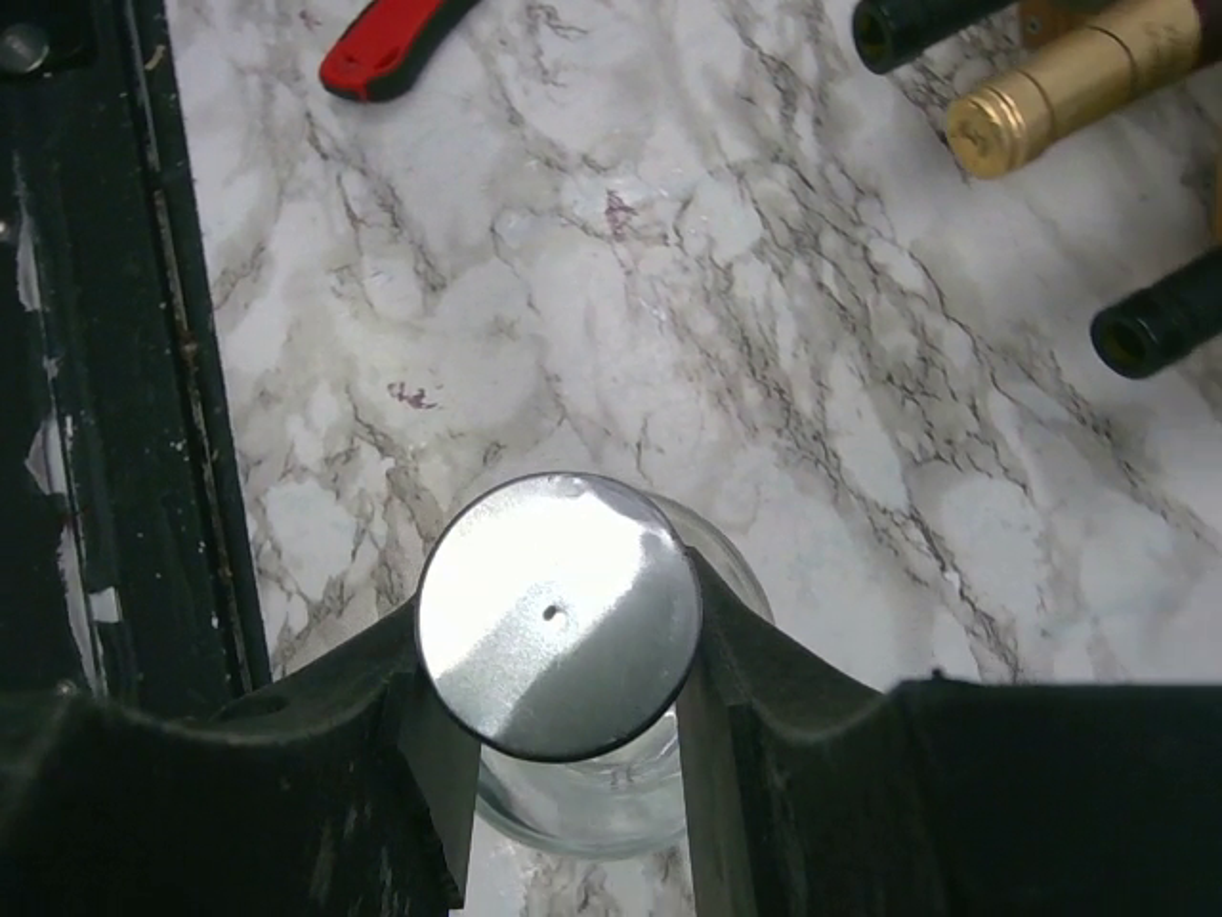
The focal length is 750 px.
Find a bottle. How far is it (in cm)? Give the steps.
Location: (1156, 325)
Endpoints: (1151, 287), (1187, 352)
Apparent size = √((1187 − 1151)² + (352 − 287)²) = 74 px
True size ≈ 2.5 cm
Depth = focal length × true size ÷ apparent size = 750 × 2.5 ÷ 74 = 25.3 cm
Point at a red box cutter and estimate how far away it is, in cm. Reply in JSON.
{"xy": [379, 56], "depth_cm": 36.9}
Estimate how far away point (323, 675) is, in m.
0.085
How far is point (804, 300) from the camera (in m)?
0.355
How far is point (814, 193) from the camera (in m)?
0.363
